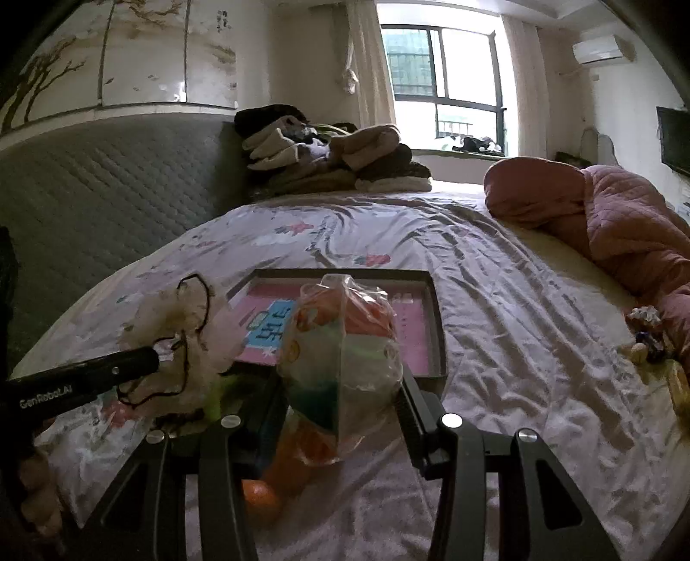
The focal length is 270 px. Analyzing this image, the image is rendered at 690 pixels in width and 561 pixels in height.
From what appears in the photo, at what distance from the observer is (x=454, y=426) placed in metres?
0.069

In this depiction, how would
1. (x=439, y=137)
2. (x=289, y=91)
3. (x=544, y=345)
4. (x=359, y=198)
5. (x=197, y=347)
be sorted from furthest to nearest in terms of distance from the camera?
(x=439, y=137) > (x=289, y=91) > (x=359, y=198) > (x=544, y=345) > (x=197, y=347)

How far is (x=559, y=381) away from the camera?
0.677ft

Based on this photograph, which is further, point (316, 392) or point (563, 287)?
point (563, 287)

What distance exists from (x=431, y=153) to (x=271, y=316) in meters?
2.754

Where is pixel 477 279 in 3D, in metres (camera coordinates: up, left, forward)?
(0.037, -0.228, 0.406)

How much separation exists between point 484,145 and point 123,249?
3332mm

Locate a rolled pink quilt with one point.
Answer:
(604, 216)

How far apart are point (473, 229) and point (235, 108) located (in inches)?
72.46

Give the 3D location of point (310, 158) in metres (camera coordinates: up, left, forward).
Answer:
(0.752, 0.167, 1.241)

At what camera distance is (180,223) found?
89.1 cm

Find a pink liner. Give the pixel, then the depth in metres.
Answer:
[414, 328], 0.313 metres

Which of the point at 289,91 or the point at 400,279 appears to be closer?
the point at 400,279

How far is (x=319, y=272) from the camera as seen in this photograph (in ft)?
1.411

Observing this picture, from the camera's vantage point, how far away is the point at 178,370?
0.145 m

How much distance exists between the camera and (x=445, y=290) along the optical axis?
1.292 feet

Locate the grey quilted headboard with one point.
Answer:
(108, 181)

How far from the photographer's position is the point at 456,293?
38.2 centimetres

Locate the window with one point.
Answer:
(444,82)

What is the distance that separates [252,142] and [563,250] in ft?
4.937

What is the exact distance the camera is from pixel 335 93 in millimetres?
2111
